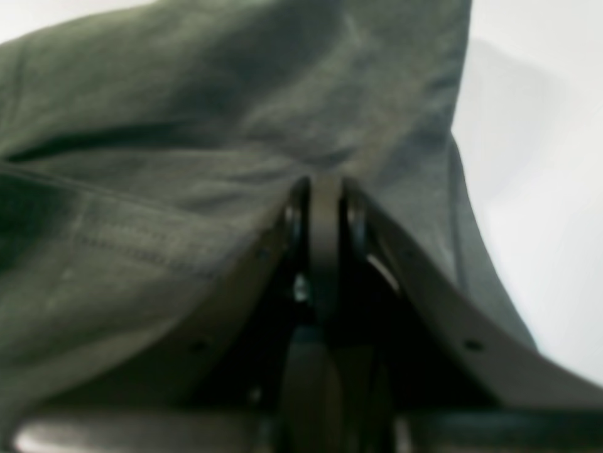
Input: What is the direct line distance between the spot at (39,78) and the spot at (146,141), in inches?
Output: Approximately 2.4 in
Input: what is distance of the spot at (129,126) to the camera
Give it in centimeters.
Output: Approximately 15.2 cm
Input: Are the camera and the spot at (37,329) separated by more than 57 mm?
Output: Yes
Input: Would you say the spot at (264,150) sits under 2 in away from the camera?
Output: No
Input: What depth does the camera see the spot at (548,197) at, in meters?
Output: Approximately 0.114 m
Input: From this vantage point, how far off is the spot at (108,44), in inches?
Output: Approximately 6.4 in
